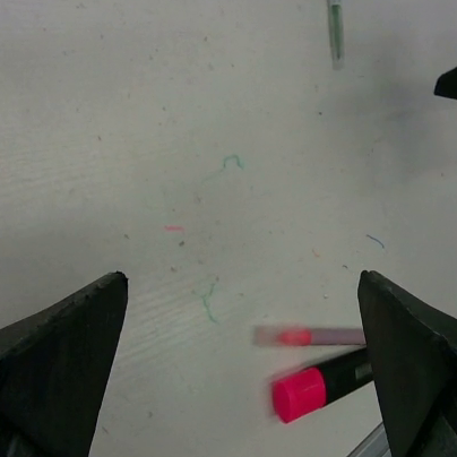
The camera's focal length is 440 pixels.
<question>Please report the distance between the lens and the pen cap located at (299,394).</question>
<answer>277 millimeters</answer>
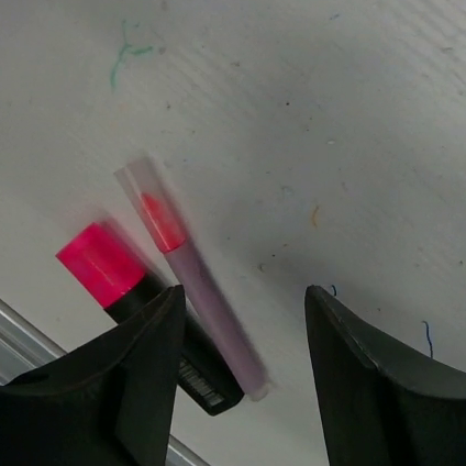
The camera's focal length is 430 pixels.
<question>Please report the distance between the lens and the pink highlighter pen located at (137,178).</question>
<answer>181 millimeters</answer>
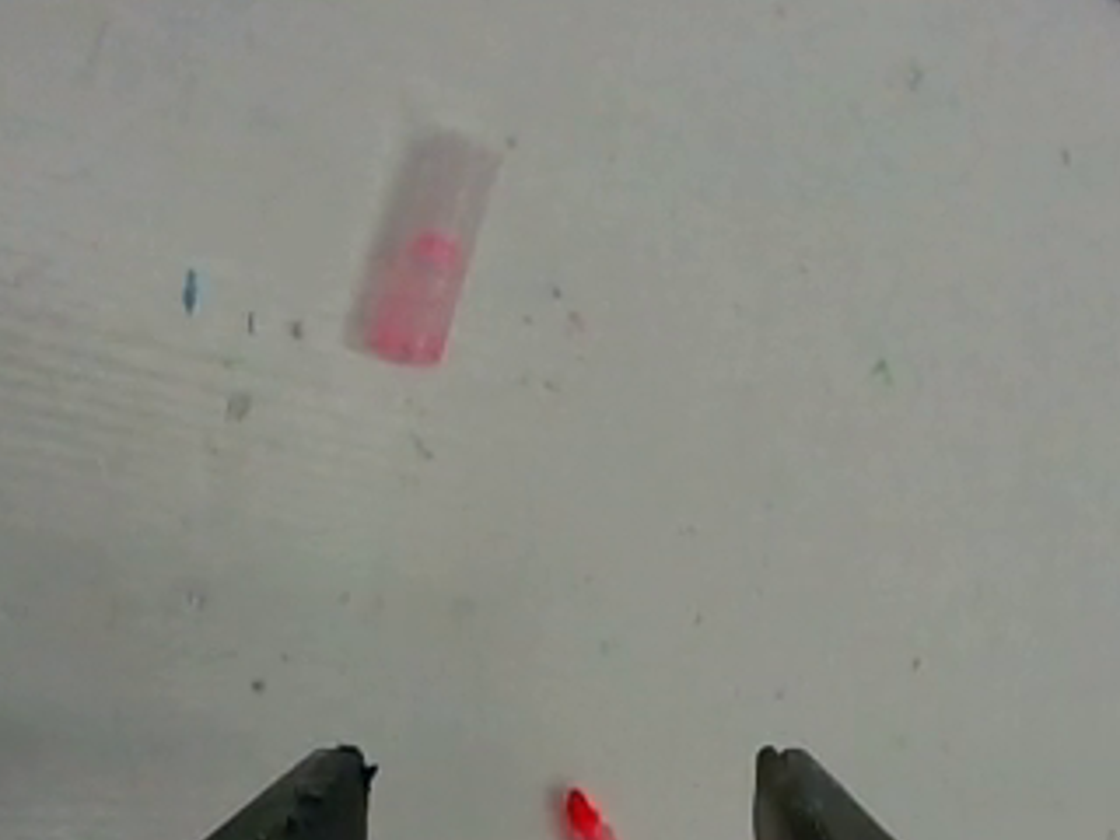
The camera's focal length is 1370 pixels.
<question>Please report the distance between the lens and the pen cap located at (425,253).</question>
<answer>238 millimeters</answer>
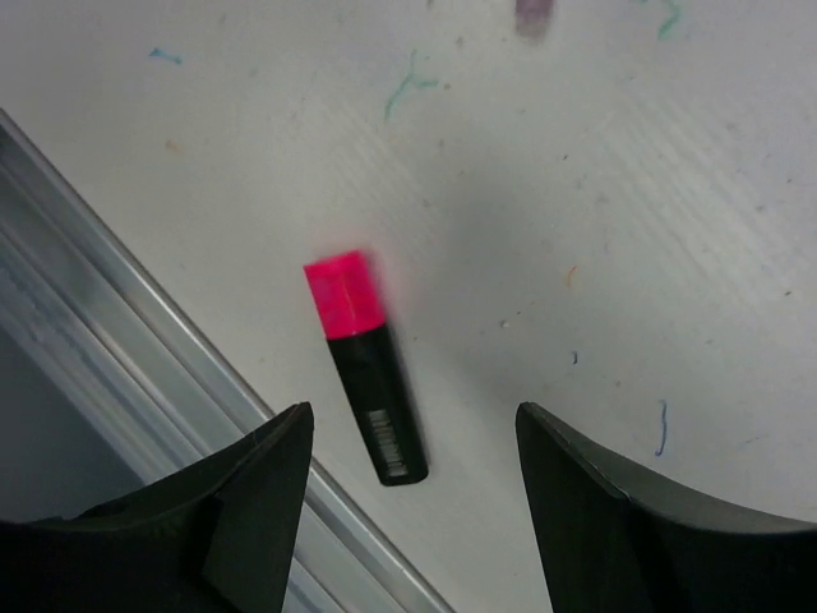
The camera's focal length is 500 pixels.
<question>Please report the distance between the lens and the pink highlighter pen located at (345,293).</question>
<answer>202 millimeters</answer>
